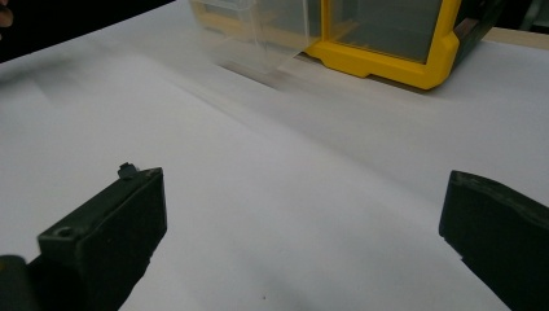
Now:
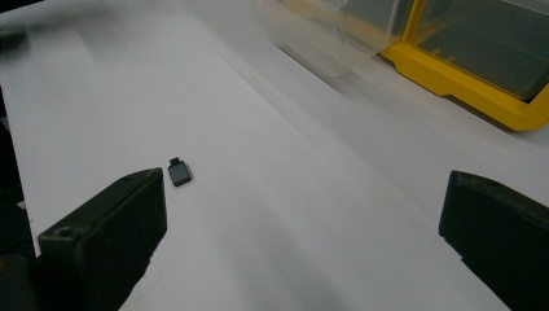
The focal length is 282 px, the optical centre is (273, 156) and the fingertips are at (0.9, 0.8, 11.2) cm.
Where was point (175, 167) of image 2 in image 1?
[124, 170]
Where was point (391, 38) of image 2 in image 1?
[311, 38]
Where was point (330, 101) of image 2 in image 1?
[268, 97]
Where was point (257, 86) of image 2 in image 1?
[202, 97]
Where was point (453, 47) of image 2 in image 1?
[367, 38]
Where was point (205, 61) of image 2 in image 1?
[153, 86]
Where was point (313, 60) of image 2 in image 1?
[246, 64]
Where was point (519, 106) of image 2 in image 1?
[421, 68]
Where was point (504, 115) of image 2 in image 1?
[414, 79]
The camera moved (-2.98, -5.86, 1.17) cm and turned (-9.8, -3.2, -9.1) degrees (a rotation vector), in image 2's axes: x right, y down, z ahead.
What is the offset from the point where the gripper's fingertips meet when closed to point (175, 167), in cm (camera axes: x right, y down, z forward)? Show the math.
Same point in image 1: (124, 170)
Lens distortion: small
With the camera's turn undone = (124, 170) rotated by (9.8, 3.2, 9.1) degrees = (145, 100)
Parallax in y = 100 − 167 = -67 px
Pixels from centre = 100 − 156 = -56 px
Depth = (focal length × move down − pixels from centre × move ahead) ÷ parallax = (282 × (-5.86) − (-56) × 1.17) ÷ (-67) = (-1652.52 − (-65.52)) ÷ (-67) = -1587 ÷ (-67) = 23.7 cm
Right of the camera = (x − centre x) × depth ÷ focal length = (175 − 273) × 23.7 ÷ 282 = -8.2 cm
Down from the camera = (y − centre y) × depth ÷ focal length = (167 − 156) × 23.7 ÷ 282 = 0.9 cm
From the fingertips = (right, down, depth) − fingertips = (-8.2, 0.9, 23.7) − (0.9, 0.8, 11.2) = (-9.1, 0.1, 12.5) cm
Would the fingertips close on that exact spot? no
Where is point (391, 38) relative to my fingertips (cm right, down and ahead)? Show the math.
Same point in image 1: (311, 38)
Lens distortion: small
With the camera's turn undone = (311, 38) rotated by (9.8, 3.2, 9.1) degrees = (356, -15)
Parallax in y = -15 − 38 = -53 px
Pixels from centre = -15 − 156 = -171 px
Depth = (focal length × move down − pixels from centre × move ahead) ÷ parallax = (282 × (-5.86) − (-171) × 1.17) ÷ (-53) = (-1652.52 − (-200.07)) ÷ (-53) = -1452.45 ÷ (-53) = 27.4 cm
Right of the camera ≈ 11.6 cm
Down from the camera ≈ -11.6 cm
From the fingertips = (right, down, depth) − fingertips = (11.6, -11.6, 27.4) − (0.9, 0.8, 11.2) = (10.7, -12.4, 16.2) cm
Would the fingertips close on that exact spot? no
